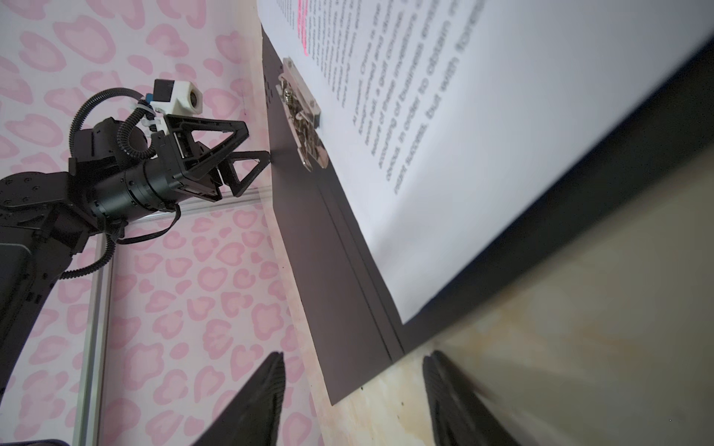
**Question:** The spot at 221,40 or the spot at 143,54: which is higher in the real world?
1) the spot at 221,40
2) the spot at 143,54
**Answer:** 2) the spot at 143,54

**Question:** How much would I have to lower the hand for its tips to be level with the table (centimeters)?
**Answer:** 3.1 centimetres.

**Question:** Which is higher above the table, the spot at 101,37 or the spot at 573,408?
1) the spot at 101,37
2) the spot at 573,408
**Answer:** 1) the spot at 101,37

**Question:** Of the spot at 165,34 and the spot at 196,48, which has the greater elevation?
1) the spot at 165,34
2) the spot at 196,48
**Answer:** 1) the spot at 165,34

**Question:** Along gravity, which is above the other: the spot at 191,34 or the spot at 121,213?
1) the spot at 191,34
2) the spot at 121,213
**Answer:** 2) the spot at 121,213

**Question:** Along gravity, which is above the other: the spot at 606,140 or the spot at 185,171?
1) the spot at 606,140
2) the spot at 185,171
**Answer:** 2) the spot at 185,171

